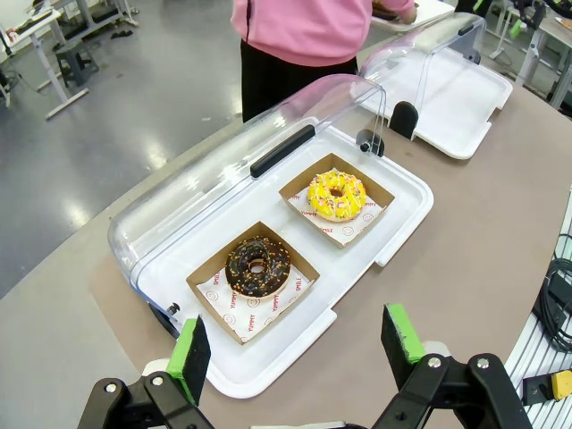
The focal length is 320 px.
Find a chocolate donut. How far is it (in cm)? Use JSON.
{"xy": [248, 281], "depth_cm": 44.1}
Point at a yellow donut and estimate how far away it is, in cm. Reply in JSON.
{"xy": [336, 194], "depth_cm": 52.4}
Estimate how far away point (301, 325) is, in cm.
42.4
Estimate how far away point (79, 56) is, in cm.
248.9
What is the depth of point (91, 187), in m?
1.79
